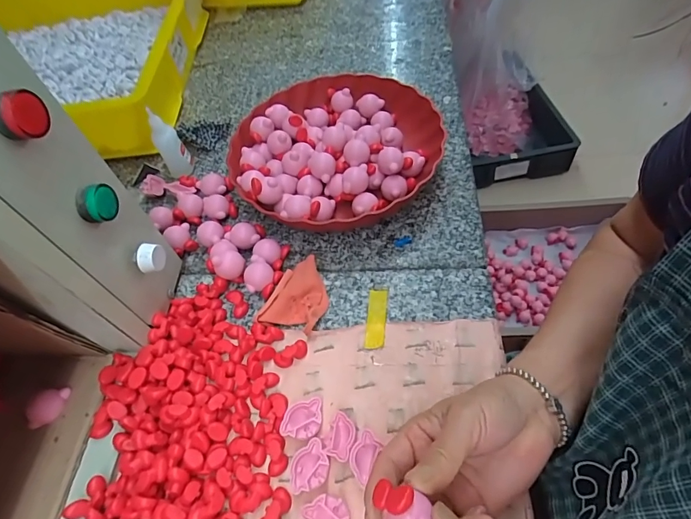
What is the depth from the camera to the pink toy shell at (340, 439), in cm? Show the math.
Edge pixels: (346, 414), (331, 456)
Physical span across the view ≈ 3.4 cm
Span in the image = √((346 − 331)² + (456 − 414)²) = 45 px
Focal length ≈ 420 px
Distance = focal length × physical span ÷ span in the image = 420 × 3.4 ÷ 45 = 31.7 cm
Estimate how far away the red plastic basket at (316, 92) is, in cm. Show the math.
Edge pixels: (227, 151), (443, 151)
Physical span across the view ≈ 25.3 cm
Span in the image = 443 − 227 = 216 px
Distance = focal length × physical span ÷ span in the image = 420 × 25.3 ÷ 216 = 49.2 cm
